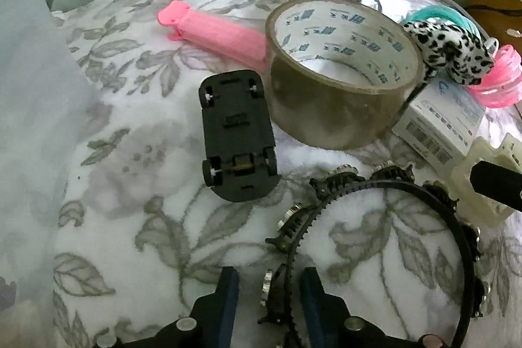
Suppose the image is cut in two down the middle and only the right piece is saved. Is the brown tape roll in the saved piece?
A) yes B) no
Answer:
A
If a laser pointer's dot moved from the black studded headband to the upturned black toy car on a screen displaying this picture, would it travel right or left?
A) left B) right
Answer:
A
Suppose the upturned black toy car got nudged directly away from the black studded headband. Would it move to the right or left in the image?
A) left B) right
Answer:
A
In a horizontally flipped copy of this photo, is the pink clip to the right or left of the brown tape roll?
A) left B) right
Answer:
B
